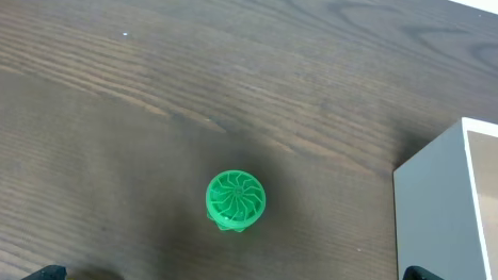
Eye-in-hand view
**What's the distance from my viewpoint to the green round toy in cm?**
29.6 cm

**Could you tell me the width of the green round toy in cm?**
5.0 cm

